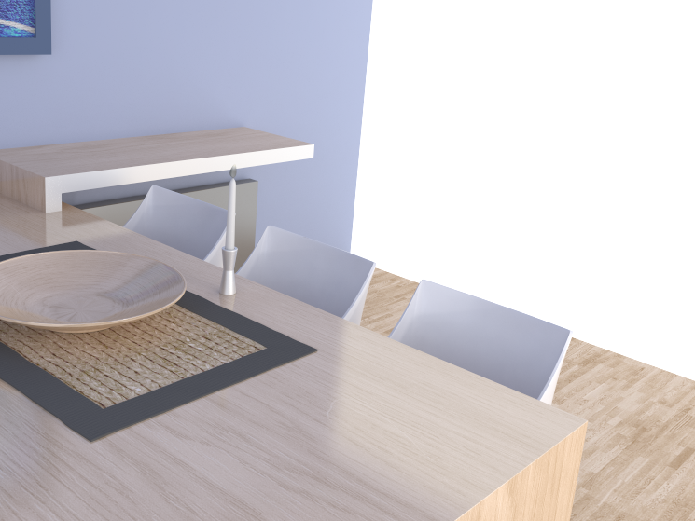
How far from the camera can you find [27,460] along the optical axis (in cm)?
139

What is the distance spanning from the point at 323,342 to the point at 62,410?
626 millimetres

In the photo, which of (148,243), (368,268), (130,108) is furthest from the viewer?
(130,108)

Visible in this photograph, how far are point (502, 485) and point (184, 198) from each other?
1.77 meters

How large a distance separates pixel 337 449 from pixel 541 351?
722 mm

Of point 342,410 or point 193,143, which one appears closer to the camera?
point 342,410

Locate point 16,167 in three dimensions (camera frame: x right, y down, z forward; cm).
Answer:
(-114, -32, 282)

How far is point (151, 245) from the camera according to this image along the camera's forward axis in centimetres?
251

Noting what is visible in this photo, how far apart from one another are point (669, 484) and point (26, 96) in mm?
2674

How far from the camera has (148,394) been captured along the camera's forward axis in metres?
1.64

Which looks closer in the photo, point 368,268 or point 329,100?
point 368,268

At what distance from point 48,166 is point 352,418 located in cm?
173

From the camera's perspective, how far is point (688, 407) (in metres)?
3.39

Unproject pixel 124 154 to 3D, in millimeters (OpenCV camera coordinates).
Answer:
(-850, -406, 3134)

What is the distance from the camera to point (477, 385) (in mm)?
1807

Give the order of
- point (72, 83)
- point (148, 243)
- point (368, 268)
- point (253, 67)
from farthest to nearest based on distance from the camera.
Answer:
point (253, 67) > point (72, 83) > point (148, 243) > point (368, 268)

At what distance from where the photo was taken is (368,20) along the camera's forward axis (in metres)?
4.40

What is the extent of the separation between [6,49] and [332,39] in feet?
5.91

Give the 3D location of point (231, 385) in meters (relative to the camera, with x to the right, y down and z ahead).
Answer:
(-0.24, 0.26, 1.71)

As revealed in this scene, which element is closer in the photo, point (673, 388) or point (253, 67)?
point (673, 388)

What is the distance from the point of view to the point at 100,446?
57.3 inches

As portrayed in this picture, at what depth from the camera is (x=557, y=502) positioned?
1.69 m

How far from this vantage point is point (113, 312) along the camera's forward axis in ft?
6.46
